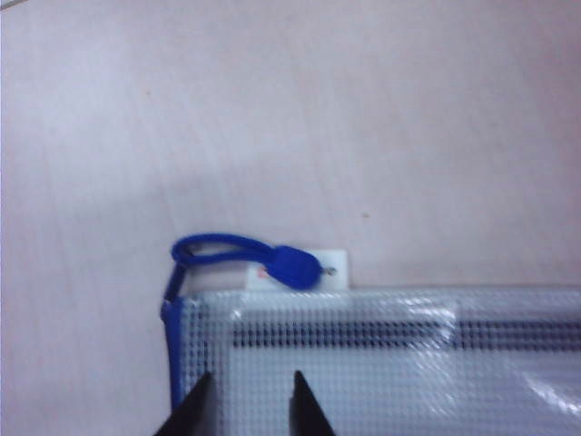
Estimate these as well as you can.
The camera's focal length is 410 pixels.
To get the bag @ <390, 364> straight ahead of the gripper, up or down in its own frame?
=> You'd move down.
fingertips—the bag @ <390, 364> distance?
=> The gap is 0.073 m.
